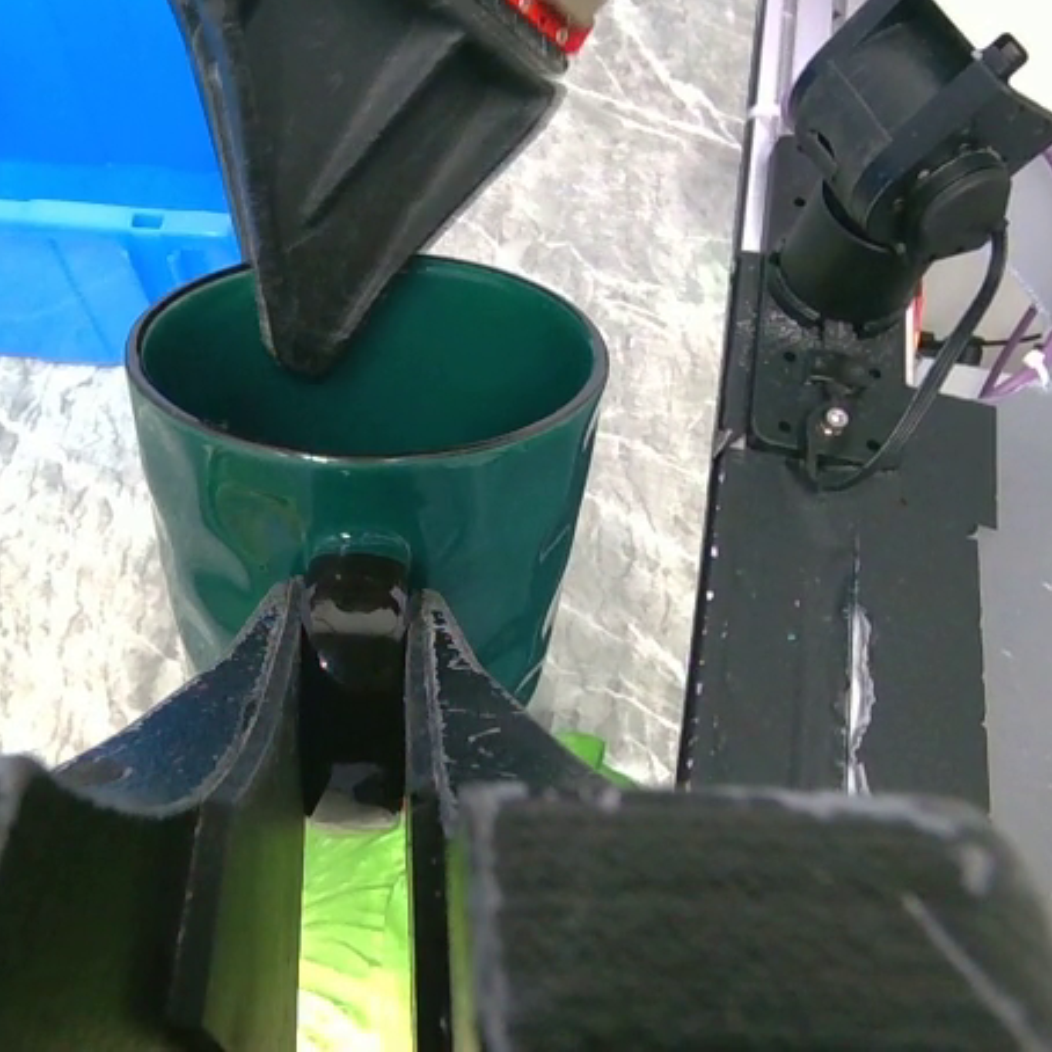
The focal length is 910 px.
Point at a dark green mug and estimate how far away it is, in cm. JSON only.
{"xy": [436, 455], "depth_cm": 13.8}
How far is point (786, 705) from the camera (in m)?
0.36
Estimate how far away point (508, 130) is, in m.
0.18
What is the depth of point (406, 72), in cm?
17.0
